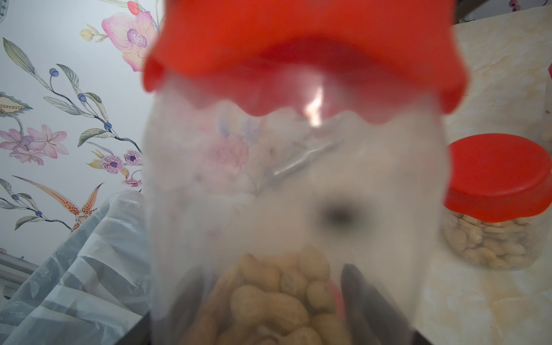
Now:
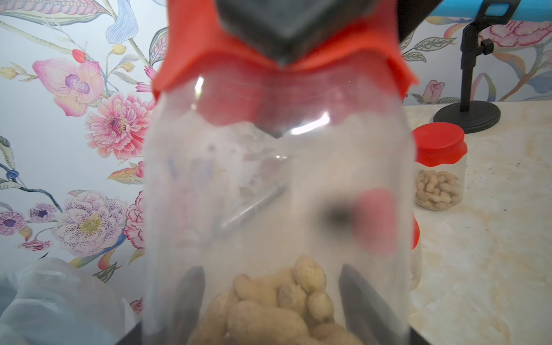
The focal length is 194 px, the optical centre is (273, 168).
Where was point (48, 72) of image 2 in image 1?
[113, 29]
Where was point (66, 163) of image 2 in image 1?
[141, 115]
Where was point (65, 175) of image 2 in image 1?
[142, 126]
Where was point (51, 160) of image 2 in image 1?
[130, 113]
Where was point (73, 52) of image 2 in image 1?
[128, 4]
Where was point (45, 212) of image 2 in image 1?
[134, 157]
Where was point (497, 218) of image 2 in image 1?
out of view
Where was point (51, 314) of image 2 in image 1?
[127, 231]
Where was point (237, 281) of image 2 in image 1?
moved
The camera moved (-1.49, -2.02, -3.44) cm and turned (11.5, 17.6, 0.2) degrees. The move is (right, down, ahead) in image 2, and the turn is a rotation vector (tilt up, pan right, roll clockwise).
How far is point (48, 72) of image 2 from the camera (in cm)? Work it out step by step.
Same point in image 1: (113, 29)
Lens distortion: small, but non-square pixels can throw off triangulation
Estimated depth ≈ 31.5 cm
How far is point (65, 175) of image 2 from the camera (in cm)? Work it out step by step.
Same point in image 1: (142, 126)
Lens distortion: small
Corrected for the turn = (142, 126) rotated by (-11.5, -17.6, -0.2) degrees = (34, 160)
Parallax in x = 34 - 65 = -31 px
Pixels from centre = 34 - 273 = -239 px
Depth = (focal length * move right - pixels from centre * move ahead) / parallax = (194 * (-1.49) - (-239) * (-3.44)) / (-31) = (-289.06 - 822.16) / (-31) = -1111.22 / (-31) = 35.8 cm
